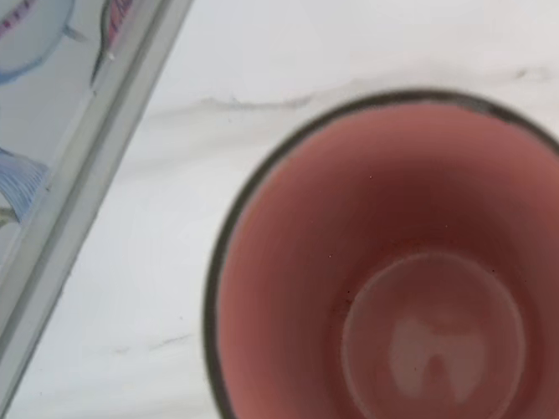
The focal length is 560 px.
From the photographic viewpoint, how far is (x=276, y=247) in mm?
133

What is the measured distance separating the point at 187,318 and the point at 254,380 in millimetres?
137

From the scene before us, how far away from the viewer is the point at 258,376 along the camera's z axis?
4.84 inches

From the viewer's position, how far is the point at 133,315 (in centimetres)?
26.2

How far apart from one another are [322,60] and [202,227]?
8.8 cm

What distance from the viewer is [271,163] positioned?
12.3 centimetres

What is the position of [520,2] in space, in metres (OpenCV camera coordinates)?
(0.112, -0.091, 0.253)

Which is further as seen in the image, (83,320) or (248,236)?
(83,320)

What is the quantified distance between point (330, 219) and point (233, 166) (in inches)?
4.98

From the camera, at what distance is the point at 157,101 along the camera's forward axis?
0.942 ft

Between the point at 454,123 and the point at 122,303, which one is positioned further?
the point at 122,303

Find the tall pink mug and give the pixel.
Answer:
(424, 321)

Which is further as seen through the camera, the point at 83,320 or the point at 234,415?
the point at 83,320

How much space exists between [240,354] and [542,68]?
0.195 m

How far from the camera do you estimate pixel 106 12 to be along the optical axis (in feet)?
1.171

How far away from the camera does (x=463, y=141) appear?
12.1cm

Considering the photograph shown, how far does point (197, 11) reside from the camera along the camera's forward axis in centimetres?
29.6

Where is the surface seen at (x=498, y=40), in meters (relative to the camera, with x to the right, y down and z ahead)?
(0.100, -0.073, 0.251)
